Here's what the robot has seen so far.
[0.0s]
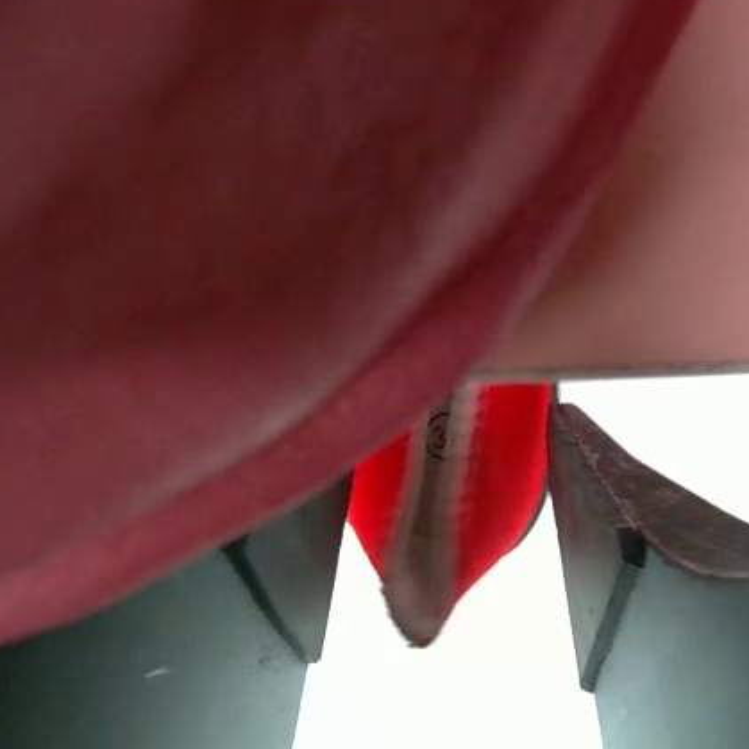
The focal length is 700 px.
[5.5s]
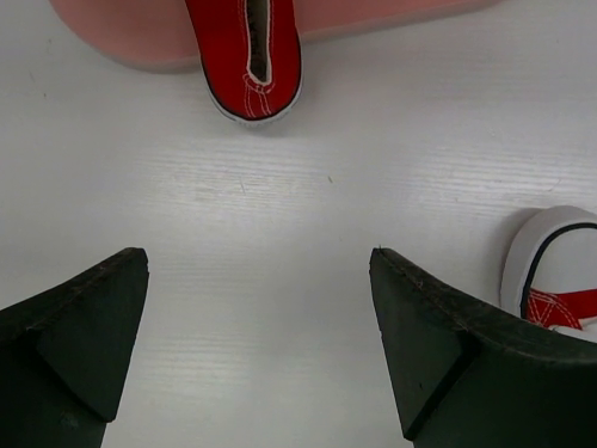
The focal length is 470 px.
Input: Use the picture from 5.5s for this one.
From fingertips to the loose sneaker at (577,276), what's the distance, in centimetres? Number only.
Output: 24.6
